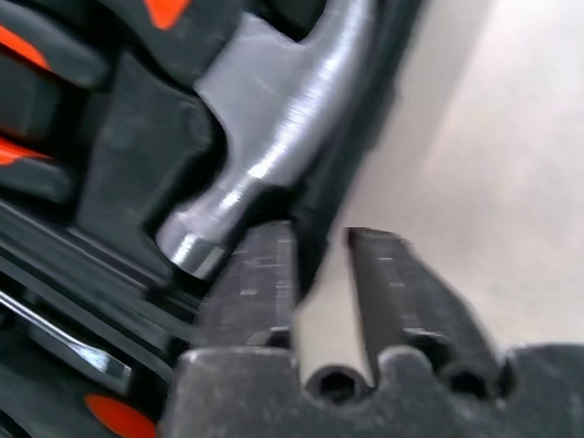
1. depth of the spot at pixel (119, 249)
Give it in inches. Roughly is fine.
It's roughly 5 inches from the lens.
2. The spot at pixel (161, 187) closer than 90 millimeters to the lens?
no
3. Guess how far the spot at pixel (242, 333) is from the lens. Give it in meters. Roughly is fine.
Maybe 0.06 meters.
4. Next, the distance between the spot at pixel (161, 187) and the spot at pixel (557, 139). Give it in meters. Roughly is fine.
Looks like 0.10 meters.
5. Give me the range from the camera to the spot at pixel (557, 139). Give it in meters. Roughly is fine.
It's 0.10 meters away.
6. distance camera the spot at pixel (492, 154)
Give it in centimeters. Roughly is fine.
10 centimeters or so.
